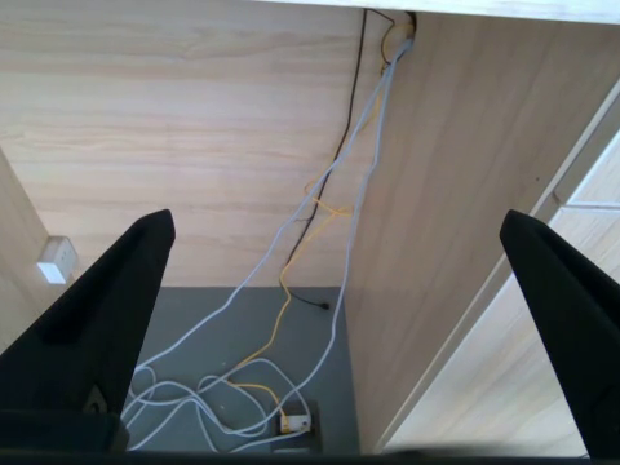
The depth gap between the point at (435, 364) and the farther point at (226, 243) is 19.2 inches.
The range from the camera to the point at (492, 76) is 16.6 inches.
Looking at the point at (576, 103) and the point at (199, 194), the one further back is the point at (199, 194).
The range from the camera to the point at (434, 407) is 23.9 inches.
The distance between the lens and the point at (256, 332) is 42.1 inches.
